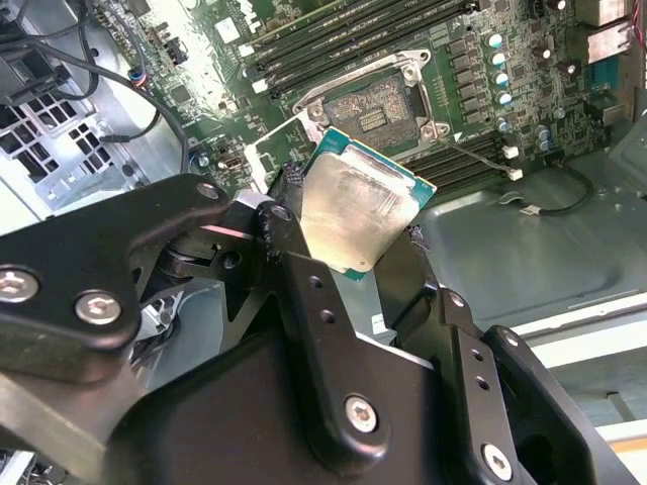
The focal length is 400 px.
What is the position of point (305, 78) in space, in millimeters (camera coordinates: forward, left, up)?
(280, 11, 113)

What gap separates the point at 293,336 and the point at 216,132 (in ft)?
0.866

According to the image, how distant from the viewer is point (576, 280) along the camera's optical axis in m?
0.233

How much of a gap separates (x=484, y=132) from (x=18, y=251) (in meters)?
0.305

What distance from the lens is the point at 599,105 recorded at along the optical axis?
274 millimetres

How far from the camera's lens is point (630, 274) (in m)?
0.221

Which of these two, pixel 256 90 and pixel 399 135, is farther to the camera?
pixel 399 135

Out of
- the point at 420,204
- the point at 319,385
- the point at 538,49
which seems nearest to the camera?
the point at 319,385

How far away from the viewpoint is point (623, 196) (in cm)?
25.4

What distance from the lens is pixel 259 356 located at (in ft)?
0.232

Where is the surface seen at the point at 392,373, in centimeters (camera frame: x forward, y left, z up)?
(8.3, -1.5, -2.7)

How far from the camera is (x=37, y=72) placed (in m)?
0.227

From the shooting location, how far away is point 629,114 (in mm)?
264

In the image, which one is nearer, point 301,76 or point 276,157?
point 301,76

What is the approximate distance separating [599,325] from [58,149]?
1.158 feet

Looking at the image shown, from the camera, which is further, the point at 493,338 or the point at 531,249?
the point at 531,249

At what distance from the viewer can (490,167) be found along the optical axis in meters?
0.314

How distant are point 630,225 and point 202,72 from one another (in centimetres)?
29.6

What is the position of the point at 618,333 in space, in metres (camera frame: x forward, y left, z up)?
(0.210, -0.157, -0.049)

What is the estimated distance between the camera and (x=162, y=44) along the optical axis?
271 millimetres

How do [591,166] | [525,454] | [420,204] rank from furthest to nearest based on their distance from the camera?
[591,166], [420,204], [525,454]

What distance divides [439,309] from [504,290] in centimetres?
15.9

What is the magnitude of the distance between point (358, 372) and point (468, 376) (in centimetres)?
3.0
